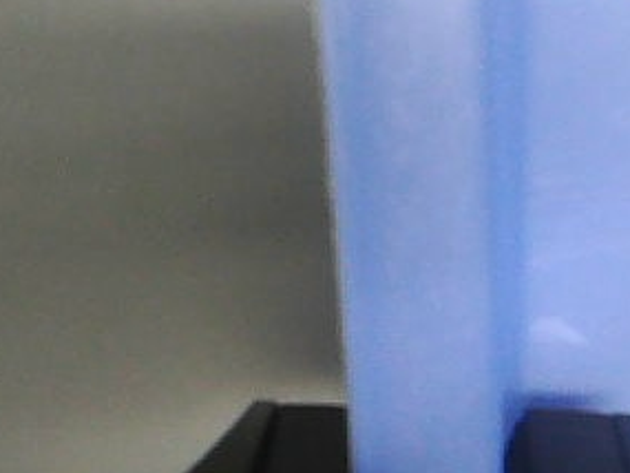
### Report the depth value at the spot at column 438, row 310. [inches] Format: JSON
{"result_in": 3.5}

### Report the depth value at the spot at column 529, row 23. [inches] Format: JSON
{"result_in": 4.7}

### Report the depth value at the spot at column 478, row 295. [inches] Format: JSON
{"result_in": 3.5}

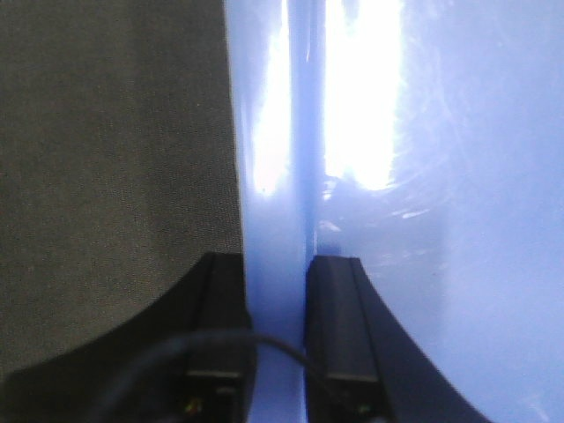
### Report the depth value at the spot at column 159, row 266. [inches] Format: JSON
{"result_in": 12.1}

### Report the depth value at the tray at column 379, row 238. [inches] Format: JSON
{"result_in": 5.5}

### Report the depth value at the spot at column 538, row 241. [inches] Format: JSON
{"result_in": 5.5}

